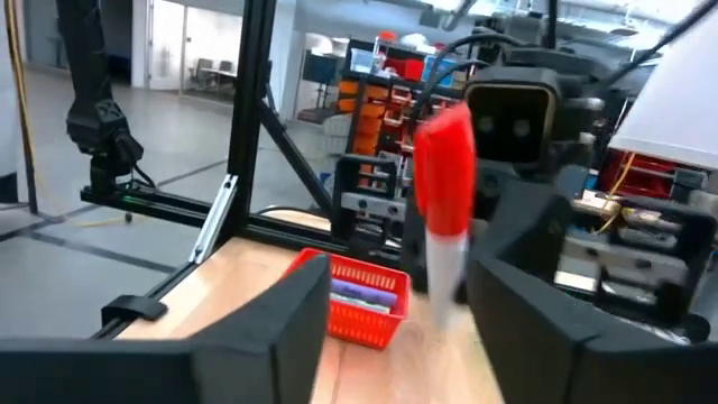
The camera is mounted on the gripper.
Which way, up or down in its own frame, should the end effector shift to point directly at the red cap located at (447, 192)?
up
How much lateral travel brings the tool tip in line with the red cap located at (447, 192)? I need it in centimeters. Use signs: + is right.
+1.5
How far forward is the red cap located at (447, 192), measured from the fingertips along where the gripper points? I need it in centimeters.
0.6
